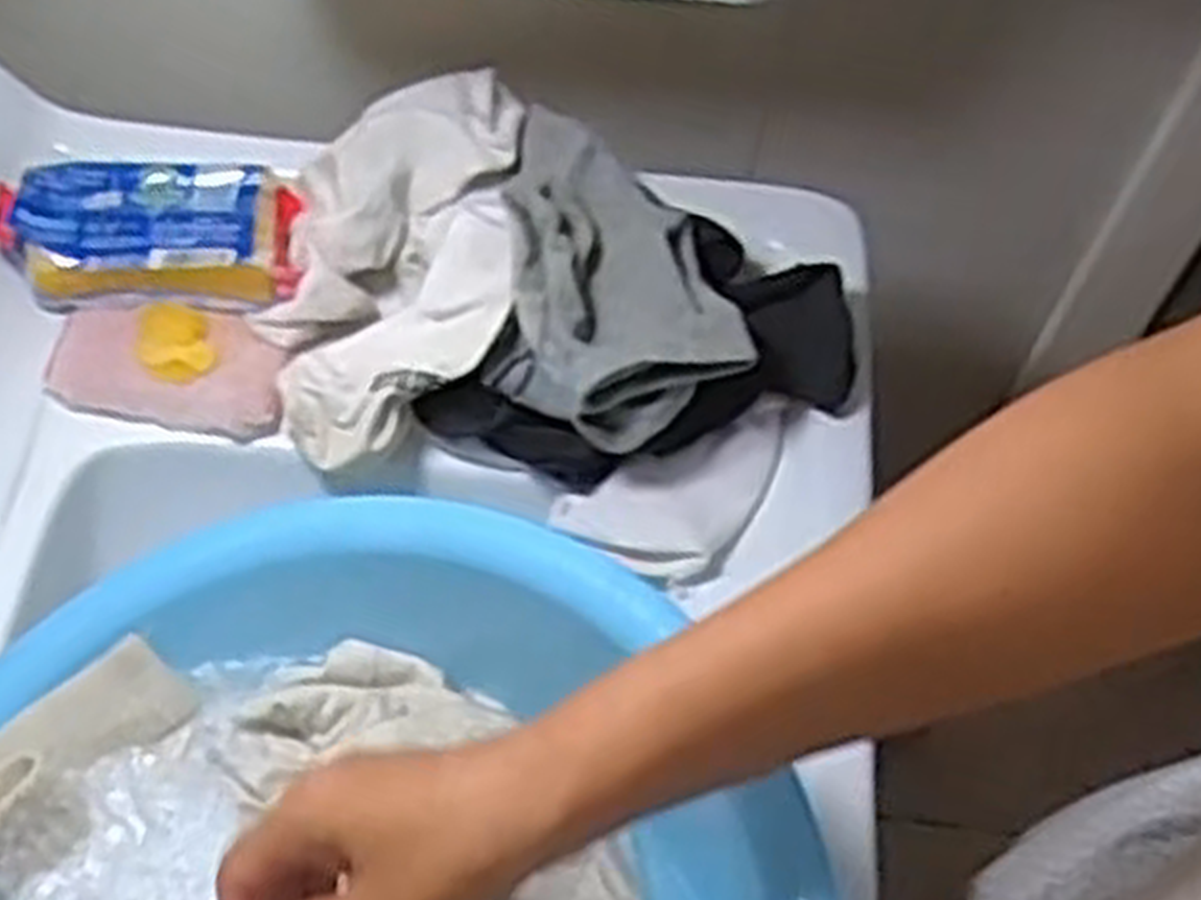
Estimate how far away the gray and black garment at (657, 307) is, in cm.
68.4
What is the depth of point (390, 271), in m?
0.70
